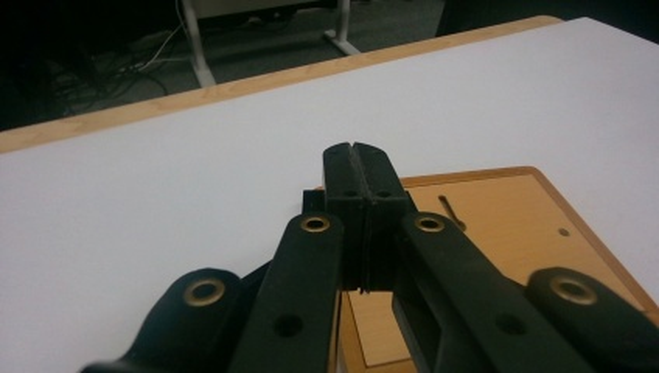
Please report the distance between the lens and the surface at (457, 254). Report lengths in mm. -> About 65mm
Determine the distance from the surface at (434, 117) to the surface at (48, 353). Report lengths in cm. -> About 32.2cm
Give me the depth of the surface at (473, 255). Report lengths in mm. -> About 65mm
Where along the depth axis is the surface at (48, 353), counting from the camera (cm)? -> About 16.5cm
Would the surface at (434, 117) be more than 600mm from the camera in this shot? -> Nope
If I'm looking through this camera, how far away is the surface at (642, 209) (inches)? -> About 10.2in
